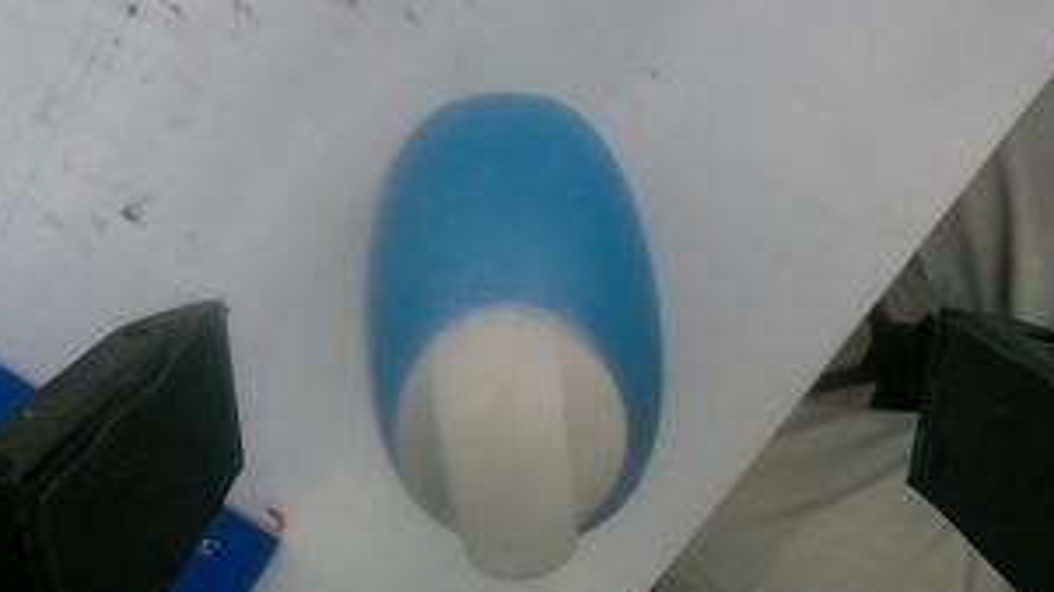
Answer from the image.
1. If fog creeps into the image from the top edge, which of the blue bottle located at [516, 334] or the white cap located at [509, 432] is swallowed first?
The blue bottle.
2. Starting a slow upward pan at the bottom of the picture, which would a viewer see before the other: the blue bottle located at [516, 334] or the white cap located at [509, 432]?
The white cap.
